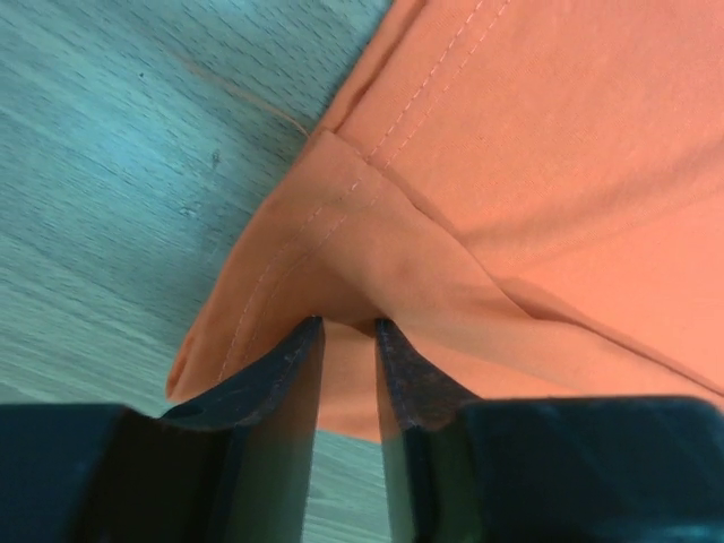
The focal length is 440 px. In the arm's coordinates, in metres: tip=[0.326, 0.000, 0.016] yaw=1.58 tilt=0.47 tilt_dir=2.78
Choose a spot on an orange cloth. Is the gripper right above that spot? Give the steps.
Orange cloth: at (503, 189)
Spot straight below the gripper: (347, 326)
Gap right in the picture ≈ 0.050 m
Gap up in the picture ≈ 0.044 m
Picture right, in the arm's axes = (cos(yaw), sin(yaw)) = (cos(1.58), sin(1.58)) = (-0.009, 1.000)
Picture up, in the arm's axes = (-sin(yaw), cos(yaw)) = (-1.000, -0.009)
Move = gap right * picture right + gap up * picture up = 0.050 * (-0.009, 1.000) + 0.044 * (-1.000, -0.009) = (-0.044, 0.050) m
Target = tip + move = (0.326, 0.000) + (-0.044, 0.050) = (0.282, 0.050) m
Length of the move = sqrt((-0.044)^2 + 0.050^2) = 0.067 m
Lined up (within 0.02 m)? 0.067 >= 0.02, so no
